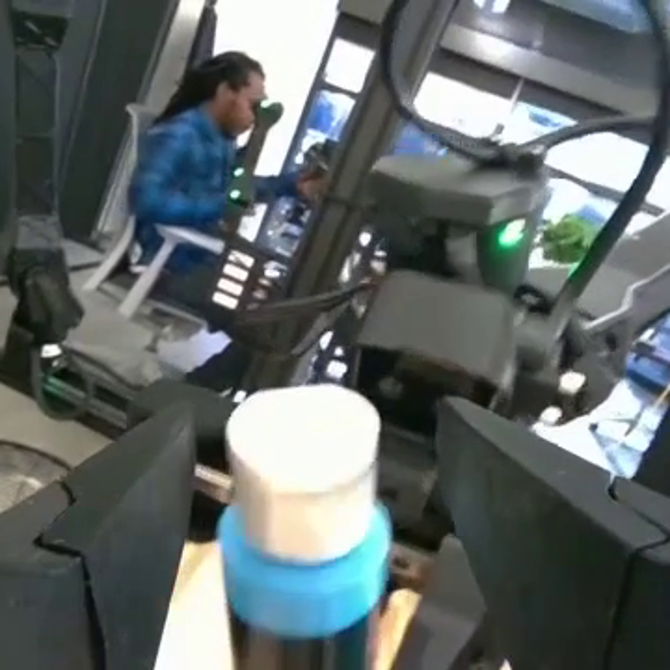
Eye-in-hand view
Measure how far the bottle is from the gripper's fingertips.
Answer:
Approximately 2.7 cm
